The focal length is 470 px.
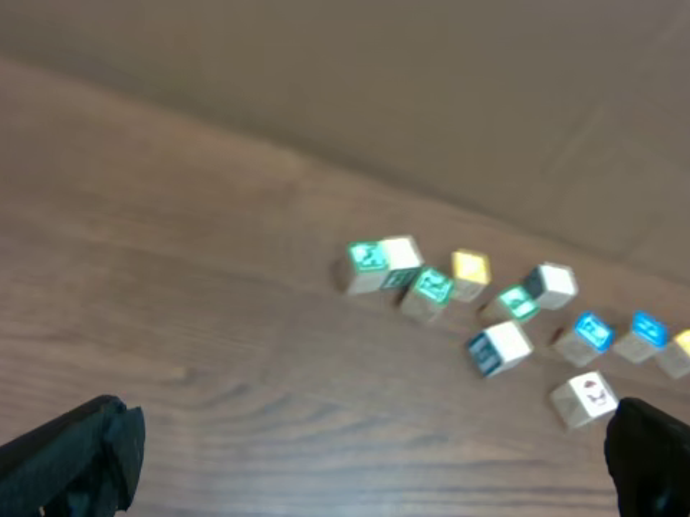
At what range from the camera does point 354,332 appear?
0.369 meters

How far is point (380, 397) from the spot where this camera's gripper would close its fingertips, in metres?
0.255

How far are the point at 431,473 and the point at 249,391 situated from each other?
5.35 inches

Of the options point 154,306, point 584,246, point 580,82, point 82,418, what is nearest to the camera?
point 82,418

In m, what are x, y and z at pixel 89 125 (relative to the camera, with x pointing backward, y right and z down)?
(-0.431, -0.233, -0.121)

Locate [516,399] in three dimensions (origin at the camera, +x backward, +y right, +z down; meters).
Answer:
(-0.371, 0.139, 0.114)

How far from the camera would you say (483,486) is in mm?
318

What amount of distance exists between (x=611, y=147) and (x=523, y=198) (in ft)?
0.314

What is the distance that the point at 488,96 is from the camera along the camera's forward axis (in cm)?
42.3

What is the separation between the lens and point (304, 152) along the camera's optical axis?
19.33 inches

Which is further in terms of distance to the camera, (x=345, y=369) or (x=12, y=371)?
(x=345, y=369)

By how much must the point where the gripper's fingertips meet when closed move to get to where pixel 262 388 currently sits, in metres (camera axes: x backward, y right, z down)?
(-0.226, -0.058, 0.055)

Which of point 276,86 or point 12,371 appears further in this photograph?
point 276,86

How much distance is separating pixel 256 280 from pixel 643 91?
367 millimetres

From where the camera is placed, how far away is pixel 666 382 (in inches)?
16.81

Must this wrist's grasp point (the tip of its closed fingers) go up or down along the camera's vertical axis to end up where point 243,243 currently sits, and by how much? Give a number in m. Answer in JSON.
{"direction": "up", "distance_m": 0.047}

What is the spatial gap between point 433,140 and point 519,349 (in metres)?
0.221

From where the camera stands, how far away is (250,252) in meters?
0.391

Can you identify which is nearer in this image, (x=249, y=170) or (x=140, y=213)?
(x=140, y=213)

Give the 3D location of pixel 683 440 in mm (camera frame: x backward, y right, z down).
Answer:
(-70, 52, 28)

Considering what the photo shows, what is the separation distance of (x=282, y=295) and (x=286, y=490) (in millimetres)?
144

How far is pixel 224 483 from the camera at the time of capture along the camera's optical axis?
27.8 cm

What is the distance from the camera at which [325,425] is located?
0.316 m

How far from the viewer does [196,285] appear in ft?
1.172

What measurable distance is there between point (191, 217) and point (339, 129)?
0.579 feet

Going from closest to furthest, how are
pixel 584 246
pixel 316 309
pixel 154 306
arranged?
1. pixel 154 306
2. pixel 316 309
3. pixel 584 246

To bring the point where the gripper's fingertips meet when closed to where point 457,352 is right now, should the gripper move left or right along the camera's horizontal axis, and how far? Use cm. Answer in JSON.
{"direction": "right", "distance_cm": 9.2}
